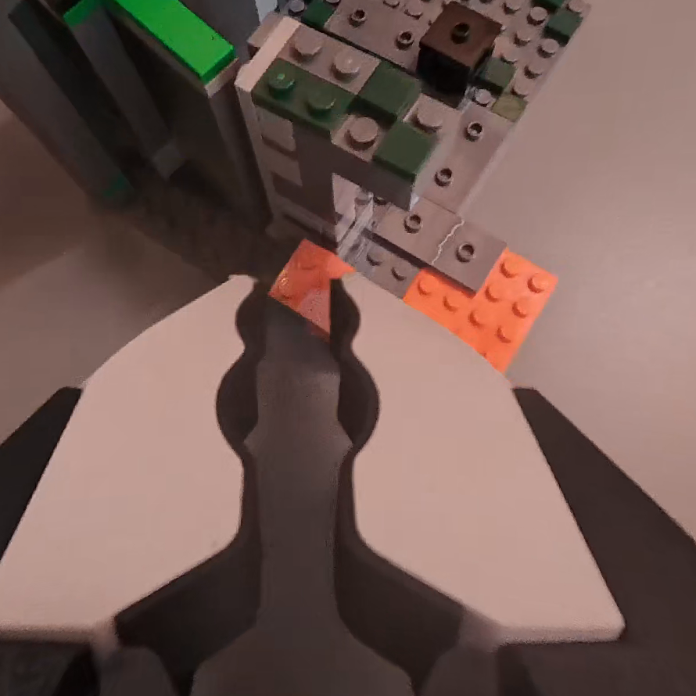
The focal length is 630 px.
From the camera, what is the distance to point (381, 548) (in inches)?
2.85

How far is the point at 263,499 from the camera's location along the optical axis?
162 mm

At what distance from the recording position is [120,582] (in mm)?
66

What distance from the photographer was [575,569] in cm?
7.2

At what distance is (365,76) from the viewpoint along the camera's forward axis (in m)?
0.10

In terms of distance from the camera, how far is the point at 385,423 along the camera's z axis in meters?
0.09

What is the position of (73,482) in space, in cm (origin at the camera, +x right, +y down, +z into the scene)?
(-3.5, 1.7, 7.7)

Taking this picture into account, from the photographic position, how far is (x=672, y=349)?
0.17 metres

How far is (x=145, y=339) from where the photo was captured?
103 millimetres

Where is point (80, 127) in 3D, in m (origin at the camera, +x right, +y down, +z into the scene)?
(-0.065, -0.054, 0.145)

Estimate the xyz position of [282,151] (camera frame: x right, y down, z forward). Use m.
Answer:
(-0.013, -0.038, 0.119)

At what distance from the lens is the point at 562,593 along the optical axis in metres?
0.07
